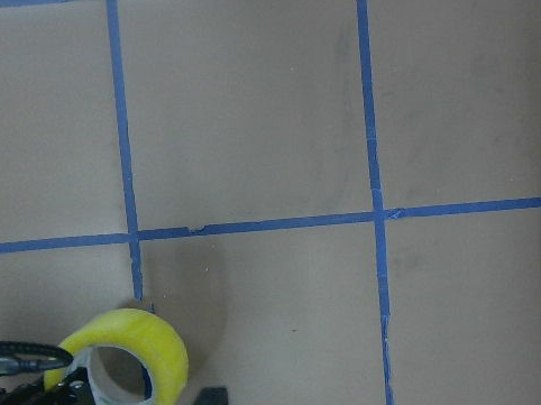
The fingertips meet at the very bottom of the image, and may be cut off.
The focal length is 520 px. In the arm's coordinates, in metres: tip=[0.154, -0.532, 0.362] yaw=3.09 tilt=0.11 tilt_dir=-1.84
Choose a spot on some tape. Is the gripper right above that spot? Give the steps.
Tape: at (135, 331)
Spot straight below the gripper: (352, 269)
Offset right in the picture ≈ -0.196 m
Offset up in the picture ≈ -0.044 m
Picture right, in the arm's axes = (cos(yaw), sin(yaw)) = (cos(3.09), sin(3.09)) = (-0.999, 0.052)
Picture up, in the arm's axes = (-sin(yaw), cos(yaw)) = (-0.052, -0.999)
Move = offset right × picture right + offset up × picture up = -0.196 × (-0.999, 0.052) + (-0.044) × (-0.052, -0.999) = (0.198, 0.034) m
New position = tip + move = (0.154, -0.532) + (0.198, 0.034) = (0.352, -0.498) m
Length of the move = √(0.198² + 0.034²) = 0.201 m
Lined up (within 0.02 m)? 0.201 ≥ 0.02, so no
